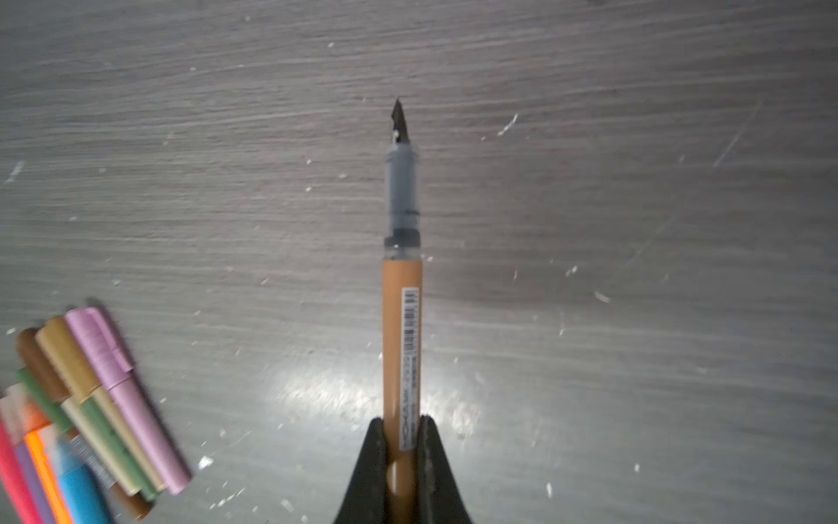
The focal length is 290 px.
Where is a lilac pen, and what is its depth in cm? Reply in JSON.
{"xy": [91, 328], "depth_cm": 20.0}
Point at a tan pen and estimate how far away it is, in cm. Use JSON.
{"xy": [397, 357], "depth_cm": 8.0}
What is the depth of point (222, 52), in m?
0.170
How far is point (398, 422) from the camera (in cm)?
7.8
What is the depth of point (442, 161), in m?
0.149
